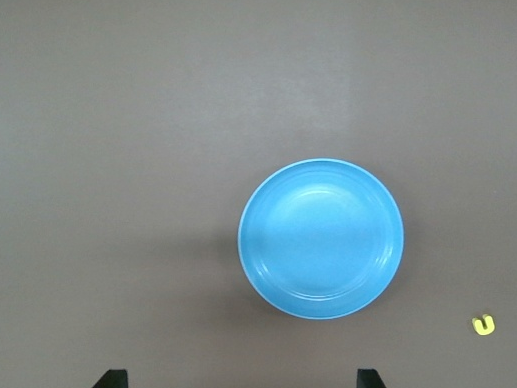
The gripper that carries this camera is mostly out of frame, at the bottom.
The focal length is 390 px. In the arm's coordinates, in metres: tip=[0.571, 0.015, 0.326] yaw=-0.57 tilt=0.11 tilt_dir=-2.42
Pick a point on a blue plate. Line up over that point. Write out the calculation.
Blue plate: at (321, 226)
Spot straight below the gripper: (267, 230)
Gap right in the image ≈ 0.067 m
Gap up in the image ≈ 0.003 m
Image right, in the arm's axes = (cos(yaw), sin(yaw)) = (cos(-0.57), sin(-0.57)) = (0.842, -0.540)
Image up, in the arm's axes = (-sin(yaw), cos(yaw)) = (0.540, 0.842)
Move = gap right × image right + gap up × image up = 0.067 × (0.842, -0.540) + 0.003 × (0.540, 0.842) = (0.058, -0.034) m
New position = tip + move = (0.571, 0.015) + (0.058, -0.034) = (0.629, -0.019) m
Length of the move = √(0.058² + (-0.034)²) = 0.067 m
Lined up before moving (within 0.02 m)? 0.067 ≥ 0.02, so no
